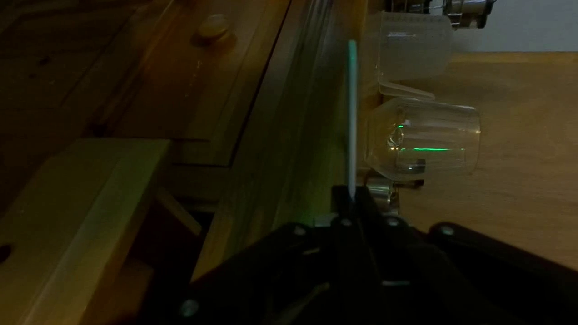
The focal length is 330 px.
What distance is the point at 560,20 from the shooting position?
0.76 meters

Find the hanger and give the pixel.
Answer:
[352, 117]

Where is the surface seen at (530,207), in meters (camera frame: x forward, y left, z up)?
(0.568, -0.414, -0.077)

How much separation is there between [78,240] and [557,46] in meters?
1.01

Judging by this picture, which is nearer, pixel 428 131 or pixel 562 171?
pixel 428 131

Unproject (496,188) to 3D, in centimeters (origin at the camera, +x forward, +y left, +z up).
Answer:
(59.7, -37.4, -4.7)

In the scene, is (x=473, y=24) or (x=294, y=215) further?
(x=473, y=24)

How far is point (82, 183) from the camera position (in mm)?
212

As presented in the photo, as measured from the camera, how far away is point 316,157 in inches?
8.81

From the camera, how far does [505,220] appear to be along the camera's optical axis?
562 mm

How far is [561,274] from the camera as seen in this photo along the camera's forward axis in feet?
0.32

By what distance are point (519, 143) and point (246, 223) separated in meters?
0.63

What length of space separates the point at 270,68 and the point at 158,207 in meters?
0.20

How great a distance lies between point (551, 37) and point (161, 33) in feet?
2.83

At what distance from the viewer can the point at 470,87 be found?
0.75m

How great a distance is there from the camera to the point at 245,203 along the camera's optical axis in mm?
265

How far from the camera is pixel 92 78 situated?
0.45 m

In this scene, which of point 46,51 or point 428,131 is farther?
point 46,51
